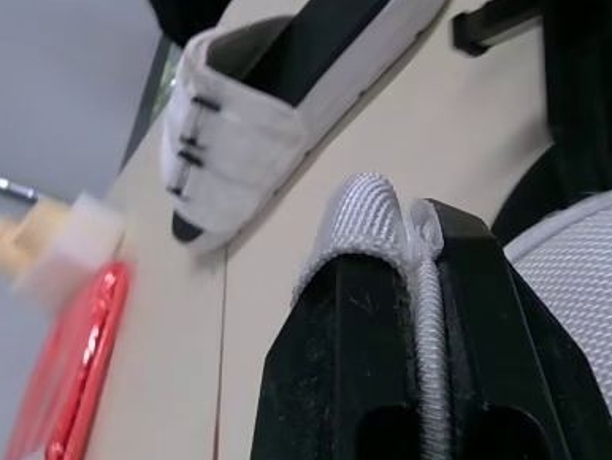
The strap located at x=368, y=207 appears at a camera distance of 0.079 m.
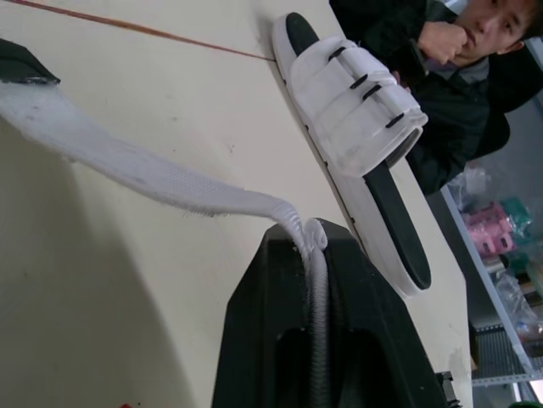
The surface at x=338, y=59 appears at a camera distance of 0.270 m.
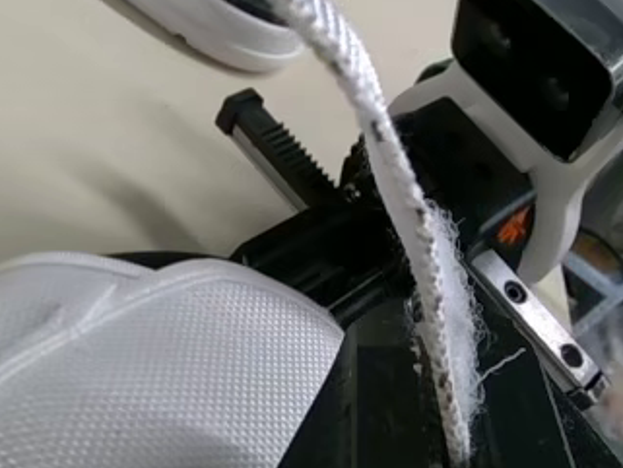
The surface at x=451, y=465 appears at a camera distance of 0.064 m.
